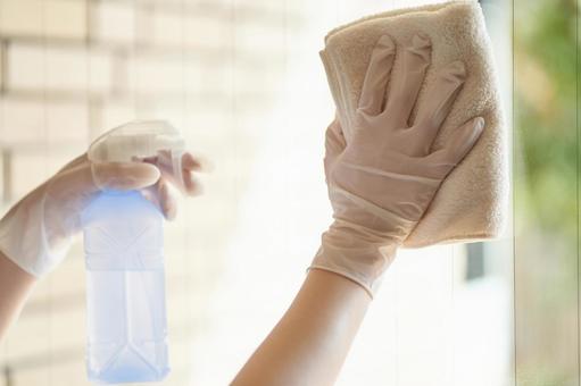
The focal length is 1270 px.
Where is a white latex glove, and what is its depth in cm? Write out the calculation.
Pixel: (390, 162)
Opposite edges: (347, 276), (429, 42)
Size in pixels = sqrt((429 - 347)^2 + (276 - 42)^2) = 248 px
Actual size: about 22.5 cm
Distance = focal length * actual size / size in pixels = 1270 * 22.5 / 248 = 115.2 cm
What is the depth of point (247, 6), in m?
1.35
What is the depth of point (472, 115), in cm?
114.1
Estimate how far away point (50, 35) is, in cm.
117.2
